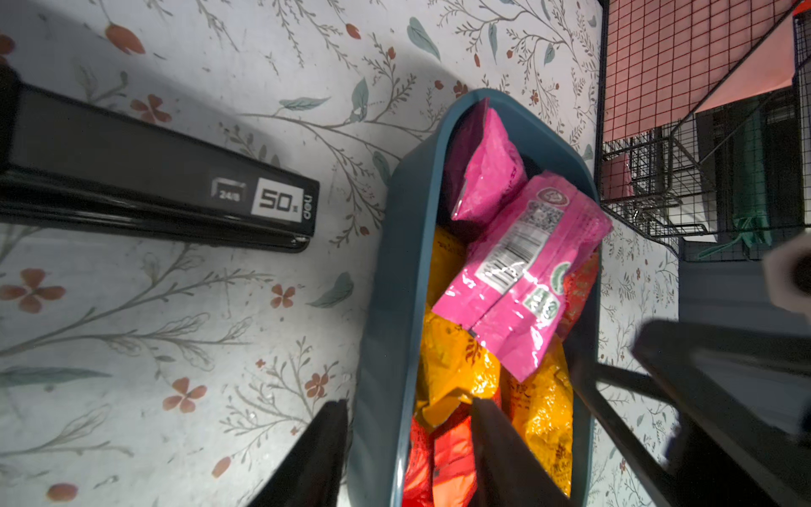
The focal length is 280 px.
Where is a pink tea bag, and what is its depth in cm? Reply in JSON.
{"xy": [528, 229], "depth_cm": 13.6}
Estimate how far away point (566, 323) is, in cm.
19.0
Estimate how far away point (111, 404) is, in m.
0.110
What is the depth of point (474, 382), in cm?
13.8
